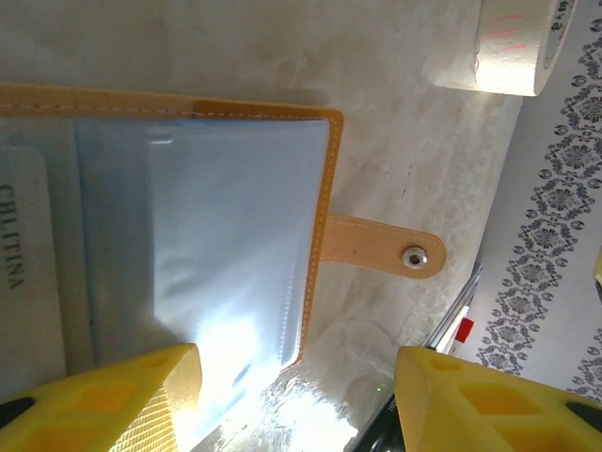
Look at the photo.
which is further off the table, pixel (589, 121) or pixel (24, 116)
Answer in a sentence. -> The one that's higher is pixel (589, 121).
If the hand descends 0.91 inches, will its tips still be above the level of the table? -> yes
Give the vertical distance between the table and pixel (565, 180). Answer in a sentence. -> Pixel (565, 180) is 2.6 inches above the table.
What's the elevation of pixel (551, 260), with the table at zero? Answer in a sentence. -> Measured up from the table, pixel (551, 260) is at 3.4 inches.
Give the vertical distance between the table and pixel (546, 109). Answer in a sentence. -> Pixel (546, 109) is 0.8 inches above the table.
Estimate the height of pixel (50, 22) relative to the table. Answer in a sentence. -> Measured up from the table, pixel (50, 22) is at 0.0 inches.
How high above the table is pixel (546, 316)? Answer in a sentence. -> Relative to the table, the height of pixel (546, 316) is 4.2 inches.
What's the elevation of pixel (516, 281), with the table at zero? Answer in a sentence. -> Pixel (516, 281) is 2.1 inches above the table.
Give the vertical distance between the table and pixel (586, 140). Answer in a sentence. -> Measured up from the table, pixel (586, 140) is at 2.9 inches.
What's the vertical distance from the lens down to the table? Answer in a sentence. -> The camera is 3.0 inches above the table.
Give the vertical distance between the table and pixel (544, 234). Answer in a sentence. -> Measured up from the table, pixel (544, 234) is at 2.6 inches.
